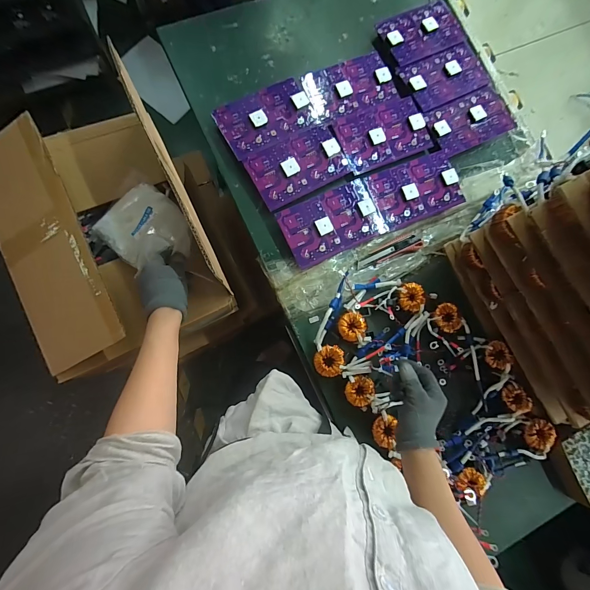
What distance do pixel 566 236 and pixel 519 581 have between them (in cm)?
156.2

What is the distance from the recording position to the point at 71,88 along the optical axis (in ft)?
4.28

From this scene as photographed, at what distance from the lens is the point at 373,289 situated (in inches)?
25.07

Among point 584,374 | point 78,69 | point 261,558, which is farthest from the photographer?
point 78,69

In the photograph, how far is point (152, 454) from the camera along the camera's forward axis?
342mm

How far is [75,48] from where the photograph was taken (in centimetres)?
119.6

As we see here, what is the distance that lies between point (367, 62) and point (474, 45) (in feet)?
0.92

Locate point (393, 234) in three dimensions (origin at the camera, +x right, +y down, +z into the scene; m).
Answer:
(0.208, -0.128, 0.653)

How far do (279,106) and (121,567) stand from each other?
72.7cm

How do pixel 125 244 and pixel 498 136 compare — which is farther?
pixel 498 136

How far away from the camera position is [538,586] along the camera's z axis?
124.2 centimetres

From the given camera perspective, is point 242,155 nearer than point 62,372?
No

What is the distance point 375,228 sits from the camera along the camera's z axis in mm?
640

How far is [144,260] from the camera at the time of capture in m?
0.48

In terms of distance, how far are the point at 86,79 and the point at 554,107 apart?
1681 millimetres

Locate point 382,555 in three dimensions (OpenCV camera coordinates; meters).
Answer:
(0.068, 0.203, 0.242)

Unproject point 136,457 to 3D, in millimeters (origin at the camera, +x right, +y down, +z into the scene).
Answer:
(-170, 174, 332)

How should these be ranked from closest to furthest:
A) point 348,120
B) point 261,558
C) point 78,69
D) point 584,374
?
point 261,558 < point 584,374 < point 348,120 < point 78,69

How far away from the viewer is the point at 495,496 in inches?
24.63

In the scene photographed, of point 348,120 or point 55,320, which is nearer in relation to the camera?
point 55,320

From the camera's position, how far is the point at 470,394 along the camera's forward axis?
2.063 ft

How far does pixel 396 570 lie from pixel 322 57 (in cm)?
88.0

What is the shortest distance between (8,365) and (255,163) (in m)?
1.48
